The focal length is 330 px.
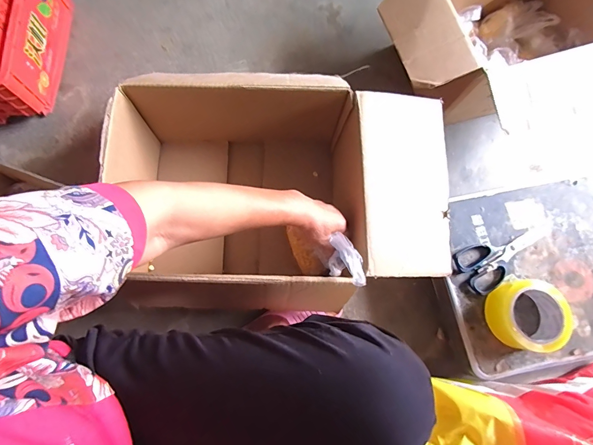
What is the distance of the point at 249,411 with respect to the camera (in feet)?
0.87

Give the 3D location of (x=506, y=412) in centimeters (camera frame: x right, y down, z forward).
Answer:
(28.8, 26.2, 47.7)

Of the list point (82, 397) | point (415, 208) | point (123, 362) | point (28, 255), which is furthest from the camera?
point (415, 208)

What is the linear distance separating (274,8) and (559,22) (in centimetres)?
62.0

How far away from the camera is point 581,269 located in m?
0.62

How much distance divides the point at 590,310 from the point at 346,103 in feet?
1.81

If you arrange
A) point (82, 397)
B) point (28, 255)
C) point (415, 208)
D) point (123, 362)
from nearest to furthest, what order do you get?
point (28, 255) < point (82, 397) < point (123, 362) < point (415, 208)

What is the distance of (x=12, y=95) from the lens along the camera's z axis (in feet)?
2.00

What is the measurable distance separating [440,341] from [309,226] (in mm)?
394

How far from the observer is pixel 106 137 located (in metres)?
0.51

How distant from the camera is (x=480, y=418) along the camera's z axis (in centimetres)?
46.6

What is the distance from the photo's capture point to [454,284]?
0.60 m

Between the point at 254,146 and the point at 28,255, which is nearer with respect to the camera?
the point at 28,255

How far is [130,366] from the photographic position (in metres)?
0.32

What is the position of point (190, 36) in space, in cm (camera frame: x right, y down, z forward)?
(-25.2, -43.9, 77.9)

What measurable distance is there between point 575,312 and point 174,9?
1.04 meters

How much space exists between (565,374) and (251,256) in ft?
2.11

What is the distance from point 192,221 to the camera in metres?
0.32

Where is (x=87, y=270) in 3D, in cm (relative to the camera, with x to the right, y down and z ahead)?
(-14.0, 3.2, 21.7)

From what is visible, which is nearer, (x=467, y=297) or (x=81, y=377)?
(x=81, y=377)

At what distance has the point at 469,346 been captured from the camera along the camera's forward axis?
57.3 centimetres

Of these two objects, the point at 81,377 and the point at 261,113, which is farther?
the point at 261,113

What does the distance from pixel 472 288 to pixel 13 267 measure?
0.63 metres
